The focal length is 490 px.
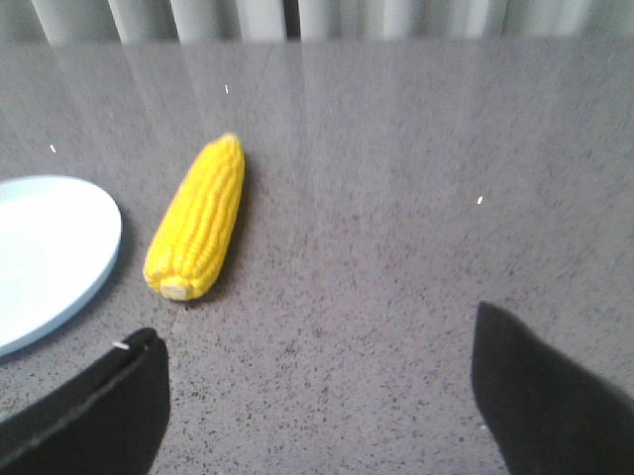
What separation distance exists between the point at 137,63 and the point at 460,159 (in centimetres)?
43.3

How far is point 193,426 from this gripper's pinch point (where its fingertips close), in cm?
20.5

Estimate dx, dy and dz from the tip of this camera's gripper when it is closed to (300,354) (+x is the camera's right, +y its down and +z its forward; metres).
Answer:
(-0.012, 0.052, 0.201)

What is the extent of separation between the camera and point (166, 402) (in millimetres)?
113

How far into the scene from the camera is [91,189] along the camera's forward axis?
42.2 cm

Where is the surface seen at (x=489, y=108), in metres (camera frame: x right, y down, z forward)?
(0.184, -0.123, 0.514)

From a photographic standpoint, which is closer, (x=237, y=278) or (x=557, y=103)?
(x=237, y=278)

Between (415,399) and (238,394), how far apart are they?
0.107 m

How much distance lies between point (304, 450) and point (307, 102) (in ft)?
1.238

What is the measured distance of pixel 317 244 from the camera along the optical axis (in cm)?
38.7

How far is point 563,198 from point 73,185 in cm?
41.8

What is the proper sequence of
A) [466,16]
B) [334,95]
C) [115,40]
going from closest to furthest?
[334,95] → [466,16] → [115,40]

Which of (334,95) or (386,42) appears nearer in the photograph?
(334,95)

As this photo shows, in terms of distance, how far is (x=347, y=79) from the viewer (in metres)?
0.578

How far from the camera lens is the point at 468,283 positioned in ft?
1.154

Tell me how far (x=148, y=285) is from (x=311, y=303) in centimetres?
12.5

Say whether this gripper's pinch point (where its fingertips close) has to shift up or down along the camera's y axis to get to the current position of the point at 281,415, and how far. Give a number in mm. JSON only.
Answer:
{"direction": "down", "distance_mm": 80}

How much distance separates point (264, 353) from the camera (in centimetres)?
32.0

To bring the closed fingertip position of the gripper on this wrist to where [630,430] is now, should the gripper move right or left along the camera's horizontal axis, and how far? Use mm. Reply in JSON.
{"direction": "right", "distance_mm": 41}

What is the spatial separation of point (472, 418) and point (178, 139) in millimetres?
377

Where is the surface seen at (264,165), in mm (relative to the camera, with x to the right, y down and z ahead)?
(-47, -58, 465)

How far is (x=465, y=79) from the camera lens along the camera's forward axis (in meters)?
0.560

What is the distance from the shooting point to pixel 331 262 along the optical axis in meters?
0.372

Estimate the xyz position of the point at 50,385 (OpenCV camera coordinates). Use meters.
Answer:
(-0.167, 0.101, 0.312)

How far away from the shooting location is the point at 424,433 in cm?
27.8

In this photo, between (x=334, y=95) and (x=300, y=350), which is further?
(x=334, y=95)

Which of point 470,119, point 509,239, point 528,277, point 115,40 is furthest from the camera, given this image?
point 115,40
